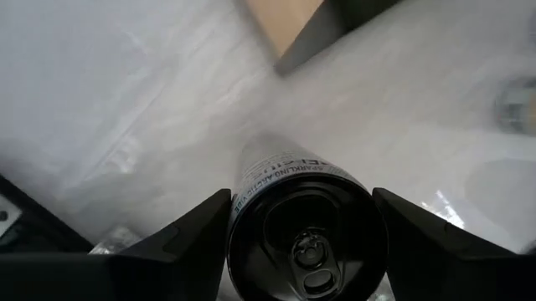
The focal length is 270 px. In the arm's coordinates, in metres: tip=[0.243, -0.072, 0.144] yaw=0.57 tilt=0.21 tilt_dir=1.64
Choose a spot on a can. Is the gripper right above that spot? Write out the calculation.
Can: pixel (307, 245)
Going straight down, the gripper lands at: (295, 200)
Offset right in the picture ≈ 0.000 m
Offset up in the picture ≈ -0.004 m
Picture right, in the arm's axes = (cos(yaw), sin(yaw)) = (cos(0.57), sin(0.57)) = (0.842, 0.540)
Picture up, in the arm's axes = (-sin(yaw), cos(yaw)) = (-0.540, 0.842)
Move = offset right × picture right + offset up × picture up = 0.000 × (0.842, 0.540) + (-0.004) × (-0.540, 0.842) = (0.002, -0.003) m
Goal = tip + move = (0.243, -0.072) + (0.002, -0.003) = (0.245, -0.075) m
Distance to move = √(0.002² + (-0.003)²) = 0.004 m
Lined up (within 0.02 m)? 0.004 < 0.02, so yes
